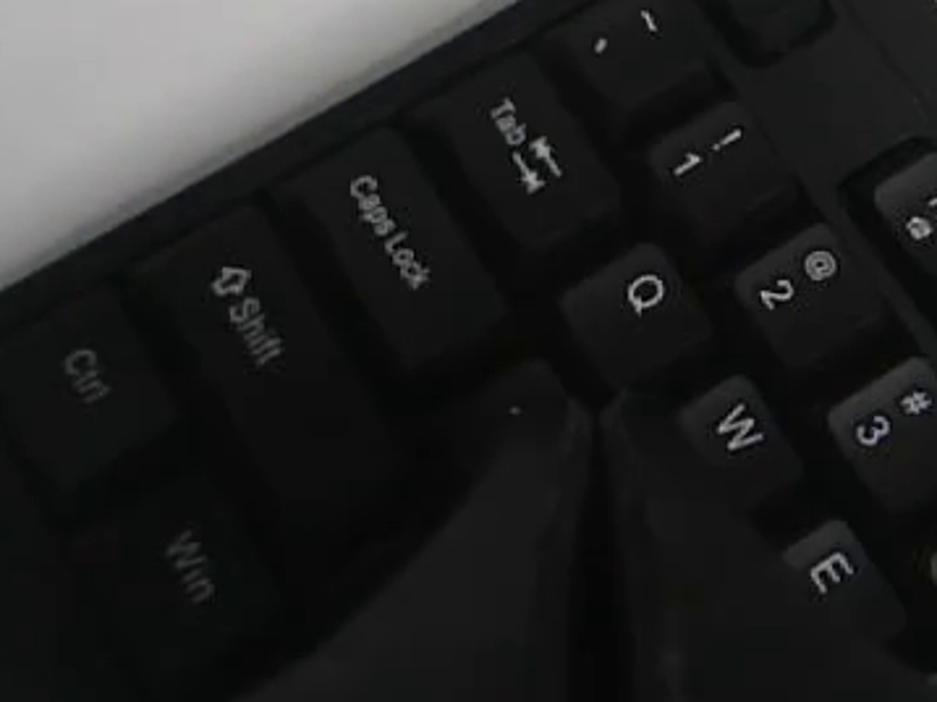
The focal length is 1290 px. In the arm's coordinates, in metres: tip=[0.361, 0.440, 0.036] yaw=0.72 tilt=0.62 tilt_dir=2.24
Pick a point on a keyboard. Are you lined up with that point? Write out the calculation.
Keyboard: at (721, 176)
Spot straight below the gripper: (568, 554)
Offset right in the picture ≈ 0.018 m
Offset up in the picture ≈ 0.046 m
Picture right, in the arm's axes = (cos(yaw), sin(yaw)) = (cos(0.72), sin(0.72)) = (0.752, 0.659)
Picture up, in the arm's axes = (-sin(yaw), cos(yaw)) = (-0.659, 0.752)
Move = offset right × picture right + offset up × picture up = 0.018 × (0.752, 0.659) + 0.046 × (-0.659, 0.752) = (-0.017, 0.046) m
New position = tip + move = (0.361, 0.440) + (-0.017, 0.046) = (0.344, 0.486) m
Distance to move = √((-0.017)² + 0.046²) = 0.049 m
Lined up (within 0.02 m)? 0.049 ≥ 0.02, so no
